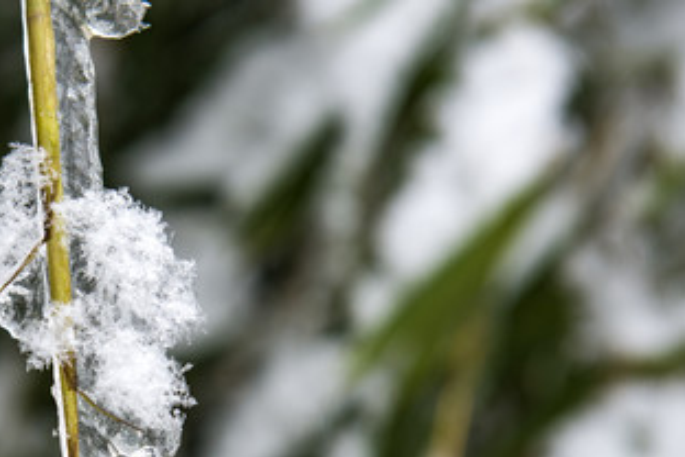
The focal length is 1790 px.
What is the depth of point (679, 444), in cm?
33.2
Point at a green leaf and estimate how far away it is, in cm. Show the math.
Pixel: (448, 288)
Opposite edges: (361, 374), (554, 174)
Apparent size = sqrt((554 - 361)**2 + (374 - 174)**2) = 278 px
Physical size ~ 4.5 cm
Distance from the camera = focal length * physical size / apparent size = 1790 * 4.5 / 278 = 29.0 cm
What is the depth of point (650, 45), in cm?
33.8
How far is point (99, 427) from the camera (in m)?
0.181
